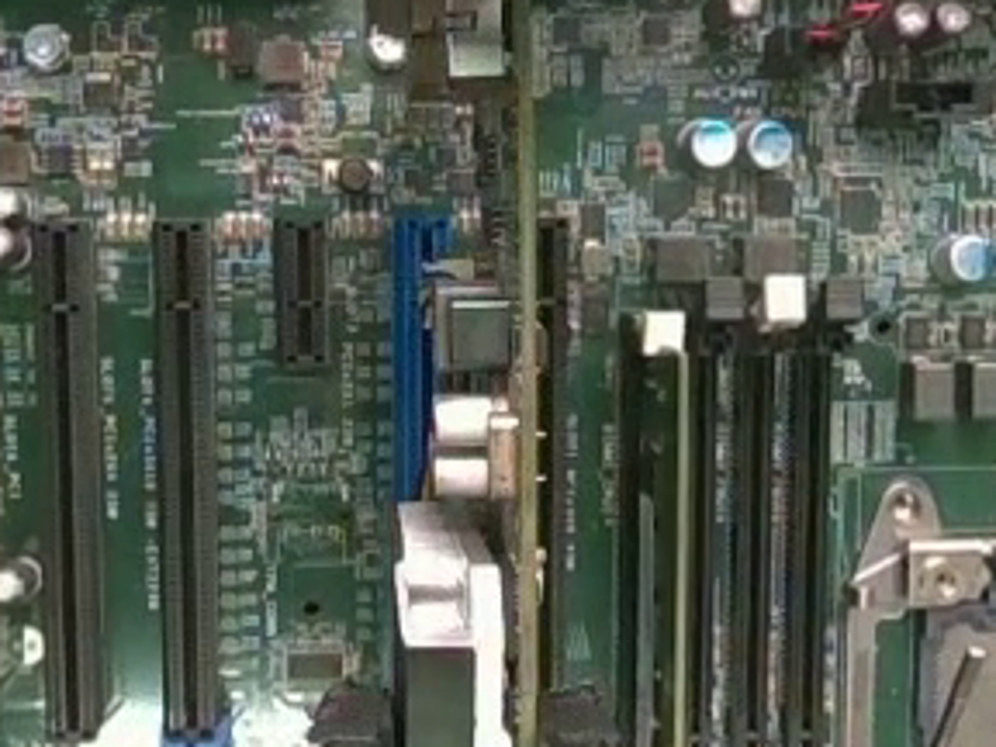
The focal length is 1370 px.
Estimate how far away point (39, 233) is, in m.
0.228
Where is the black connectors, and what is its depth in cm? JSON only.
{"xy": [185, 475], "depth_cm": 23.7}
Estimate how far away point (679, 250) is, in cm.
23.6
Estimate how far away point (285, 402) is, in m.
0.239
